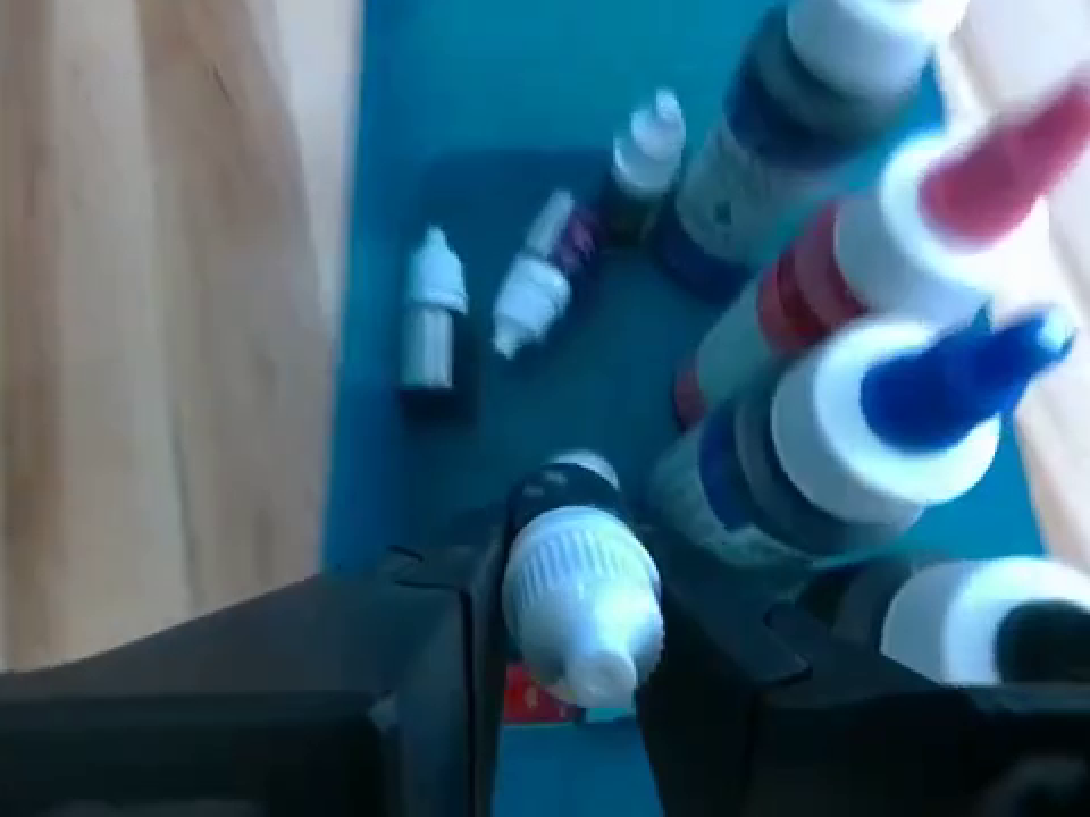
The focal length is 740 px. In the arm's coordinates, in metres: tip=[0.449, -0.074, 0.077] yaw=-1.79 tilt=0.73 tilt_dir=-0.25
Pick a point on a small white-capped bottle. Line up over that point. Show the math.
Small white-capped bottle: at (580, 584)
Going straight down, the gripper lands at: (570, 537)
Offset right in the picture: about -0.002 m
Offset up in the picture: about -0.012 m
Picture right, in the arm's axes = (cos(yaw), sin(yaw)) = (cos(-1.79), sin(-1.79)) = (-0.217, -0.976)
Picture up, in the arm's axes = (-sin(yaw), cos(yaw)) = (0.976, -0.217)
Move = offset right * picture right + offset up * picture up = -0.002 * (-0.217, -0.976) + (-0.012) * (0.976, -0.217) = (-0.011, 0.005) m
Target = tip + move = (0.449, -0.074) + (-0.011, 0.005) = (0.438, -0.069) m
Length of the move = sqrt((-0.011)^2 + 0.005^2) = 0.012 m
Lined up before moving (within 0.02 m)? 0.012 < 0.02, so yes
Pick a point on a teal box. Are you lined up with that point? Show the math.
Teal box: at (439, 137)
Going straight down, the gripper lands at: (570, 537)
Offset right in the picture: about -0.027 m
Offset up in the picture: about 0.135 m
Picture right, in the arm's axes = (cos(yaw), sin(yaw)) = (cos(-1.79), sin(-1.79)) = (-0.217, -0.976)
Picture up, in the arm's axes = (-sin(yaw), cos(yaw)) = (0.976, -0.217)
Move = offset right * picture right + offset up * picture up = -0.027 * (-0.217, -0.976) + 0.135 * (0.976, -0.217) = (0.138, -0.003) m
Target = tip + move = (0.449, -0.074) + (0.138, -0.003) = (0.587, -0.077) m
Length of the move = sqrt(0.138^2 + (-0.003)^2) = 0.138 m
Lined up (within 0.02 m)? 0.138 >= 0.02, so no
